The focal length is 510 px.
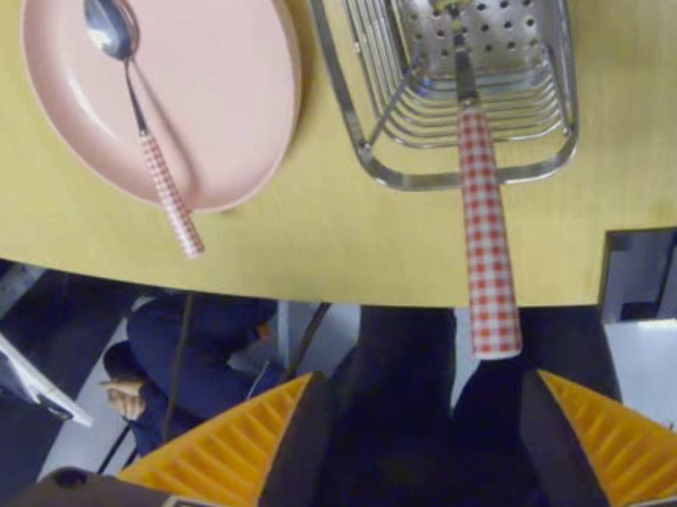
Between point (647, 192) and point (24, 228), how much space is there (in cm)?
54.6

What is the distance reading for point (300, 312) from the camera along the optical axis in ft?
4.757

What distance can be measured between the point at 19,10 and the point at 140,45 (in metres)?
0.130

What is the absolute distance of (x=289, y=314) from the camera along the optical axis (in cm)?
137.5

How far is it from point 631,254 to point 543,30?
155 millimetres

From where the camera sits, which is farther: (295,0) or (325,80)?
(325,80)

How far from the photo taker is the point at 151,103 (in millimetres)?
296

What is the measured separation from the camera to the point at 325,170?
0.298 m

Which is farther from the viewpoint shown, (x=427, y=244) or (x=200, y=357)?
(x=200, y=357)

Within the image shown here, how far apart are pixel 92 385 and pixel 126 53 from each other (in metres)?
2.069

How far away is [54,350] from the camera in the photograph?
1574 millimetres

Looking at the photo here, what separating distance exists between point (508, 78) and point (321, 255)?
0.187 m

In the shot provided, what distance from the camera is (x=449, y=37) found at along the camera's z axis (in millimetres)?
213

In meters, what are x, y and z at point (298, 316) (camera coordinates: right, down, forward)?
(-0.116, 0.205, 1.443)

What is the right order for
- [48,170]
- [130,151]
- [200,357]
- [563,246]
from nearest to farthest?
1. [563,246]
2. [130,151]
3. [48,170]
4. [200,357]

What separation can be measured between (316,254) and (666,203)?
0.743 feet

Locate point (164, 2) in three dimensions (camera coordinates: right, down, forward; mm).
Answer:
(-107, -154, 244)

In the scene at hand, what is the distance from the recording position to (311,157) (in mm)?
294

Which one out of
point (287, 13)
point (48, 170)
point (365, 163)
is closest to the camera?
point (365, 163)

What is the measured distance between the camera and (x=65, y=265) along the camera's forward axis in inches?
18.84

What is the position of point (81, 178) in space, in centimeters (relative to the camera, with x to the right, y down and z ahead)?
(-21.1, -5.8, 37.4)

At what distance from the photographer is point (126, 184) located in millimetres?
324

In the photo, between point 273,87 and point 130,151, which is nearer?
point 273,87
